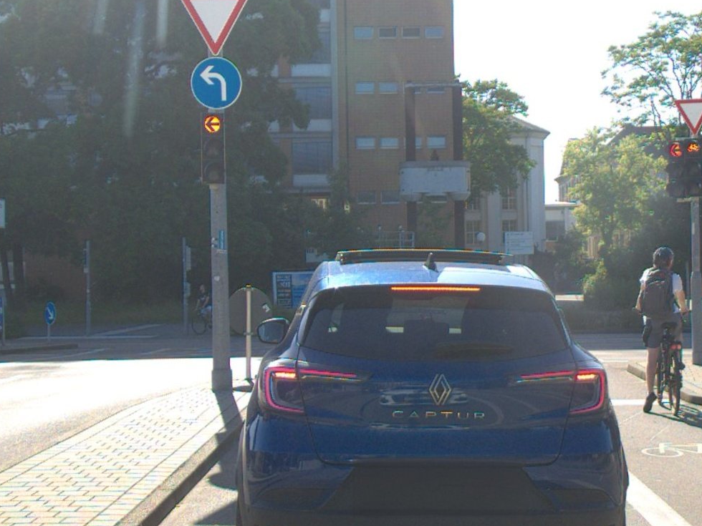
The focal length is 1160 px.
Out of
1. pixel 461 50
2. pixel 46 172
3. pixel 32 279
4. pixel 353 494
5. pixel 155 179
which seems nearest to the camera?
pixel 353 494

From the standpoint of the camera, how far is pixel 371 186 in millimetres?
79602

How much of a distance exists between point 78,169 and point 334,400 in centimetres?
4760

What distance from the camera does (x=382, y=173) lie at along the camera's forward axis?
79.6 meters

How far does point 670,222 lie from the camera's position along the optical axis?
3872 cm

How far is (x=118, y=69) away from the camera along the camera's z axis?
51.1 metres

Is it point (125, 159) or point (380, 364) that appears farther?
point (125, 159)

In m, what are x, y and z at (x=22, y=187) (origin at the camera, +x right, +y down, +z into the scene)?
(-13.59, -2.97, 49.03)

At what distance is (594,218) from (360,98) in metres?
17.9

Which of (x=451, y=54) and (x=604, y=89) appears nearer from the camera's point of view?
(x=604, y=89)

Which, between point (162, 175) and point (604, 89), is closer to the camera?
point (162, 175)

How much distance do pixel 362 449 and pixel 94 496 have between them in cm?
320

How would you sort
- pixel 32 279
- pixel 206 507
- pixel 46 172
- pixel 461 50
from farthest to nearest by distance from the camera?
pixel 461 50, pixel 32 279, pixel 46 172, pixel 206 507

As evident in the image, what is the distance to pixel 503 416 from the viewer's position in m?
4.83

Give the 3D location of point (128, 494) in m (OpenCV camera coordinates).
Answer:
(-1.39, 1.39, 7.37)

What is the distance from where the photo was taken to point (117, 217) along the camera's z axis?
167 ft

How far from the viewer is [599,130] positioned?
71503 millimetres

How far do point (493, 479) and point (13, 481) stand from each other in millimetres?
4372

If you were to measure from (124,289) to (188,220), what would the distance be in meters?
4.96

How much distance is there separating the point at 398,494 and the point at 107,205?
156 feet

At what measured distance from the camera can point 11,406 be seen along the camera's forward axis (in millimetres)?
14199

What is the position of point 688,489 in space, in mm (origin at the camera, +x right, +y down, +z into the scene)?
(2370, 1520, 7999)

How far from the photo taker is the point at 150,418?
1109 cm
